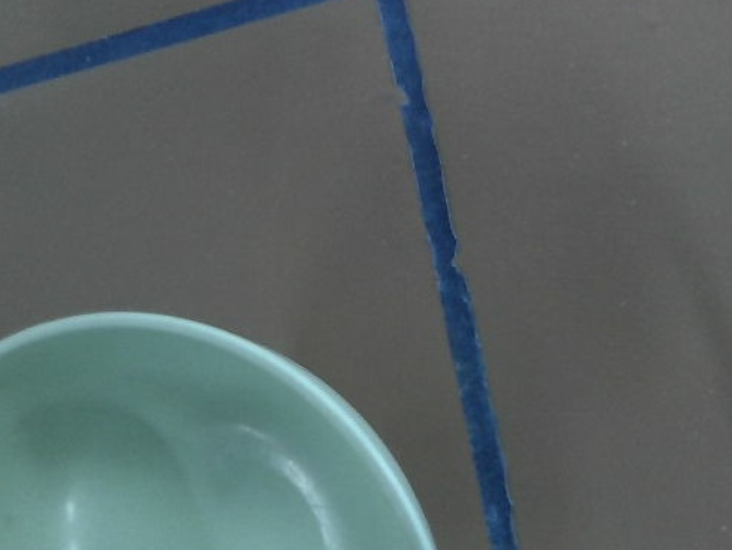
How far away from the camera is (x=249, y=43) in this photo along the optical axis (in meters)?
0.242

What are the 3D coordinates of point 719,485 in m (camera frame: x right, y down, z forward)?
(0.109, 0.065, 0.213)

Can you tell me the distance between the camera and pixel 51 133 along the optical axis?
0.258m

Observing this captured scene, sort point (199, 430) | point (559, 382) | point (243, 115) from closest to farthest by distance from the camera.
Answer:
point (199, 430), point (559, 382), point (243, 115)

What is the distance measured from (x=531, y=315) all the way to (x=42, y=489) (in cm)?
15.5

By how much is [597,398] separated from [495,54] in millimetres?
117

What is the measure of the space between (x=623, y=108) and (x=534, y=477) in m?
0.122

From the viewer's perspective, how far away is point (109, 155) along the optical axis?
0.831 feet

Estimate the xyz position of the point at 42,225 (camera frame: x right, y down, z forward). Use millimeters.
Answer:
(-121, -18, 259)

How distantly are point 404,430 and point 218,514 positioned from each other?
0.212 ft

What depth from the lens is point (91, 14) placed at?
254 mm

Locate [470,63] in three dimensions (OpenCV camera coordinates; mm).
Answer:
(35, -71, 226)

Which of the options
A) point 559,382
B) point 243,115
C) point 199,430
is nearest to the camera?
point 199,430

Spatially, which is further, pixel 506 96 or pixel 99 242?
pixel 99 242

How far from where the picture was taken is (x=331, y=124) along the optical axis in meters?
0.236

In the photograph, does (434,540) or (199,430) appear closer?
(199,430)

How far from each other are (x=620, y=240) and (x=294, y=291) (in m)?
0.110

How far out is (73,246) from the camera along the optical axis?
25.7 cm

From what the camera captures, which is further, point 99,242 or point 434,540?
point 99,242

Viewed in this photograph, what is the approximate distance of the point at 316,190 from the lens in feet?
0.780

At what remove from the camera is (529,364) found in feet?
0.735

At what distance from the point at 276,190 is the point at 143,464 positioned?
98mm

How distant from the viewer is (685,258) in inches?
8.43
